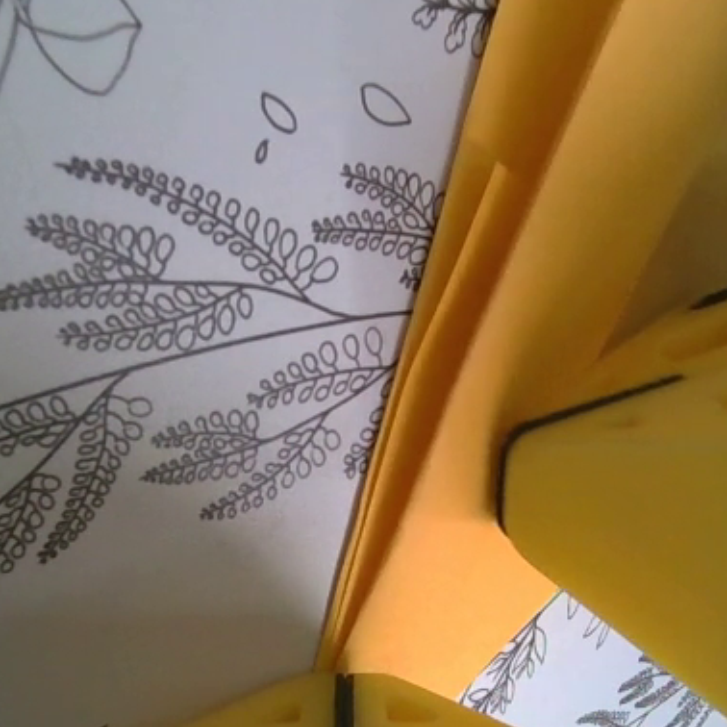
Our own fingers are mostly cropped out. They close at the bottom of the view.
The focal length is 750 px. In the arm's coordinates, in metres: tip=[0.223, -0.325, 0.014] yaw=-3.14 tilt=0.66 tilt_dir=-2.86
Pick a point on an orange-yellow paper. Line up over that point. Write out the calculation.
Orange-yellow paper: at (652, 131)
Spot straight below the gripper: (332, 701)
Gap right in the picture ≈ 0.049 m
Gap up in the picture ≈ 0.070 m
Picture right, in the arm's axes = (cos(yaw), sin(yaw)) = (cos(-3.14), sin(-3.14)) = (-1.000, -0.002)
Picture up, in the arm's axes = (-sin(yaw), cos(yaw)) = (0.002, -1.000)
Move = gap right × picture right + gap up × picture up = 0.049 × (-1.000, -0.002) + 0.070 × (0.002, -1.000) = (-0.049, -0.070) m
Target = tip + move = (0.223, -0.325) + (-0.049, -0.070) = (0.174, -0.395) m
Length of the move = √((-0.049)² + (-0.070)²) = 0.085 m
Already lined up (within 0.02 m)? 0.085 ≥ 0.02, so no
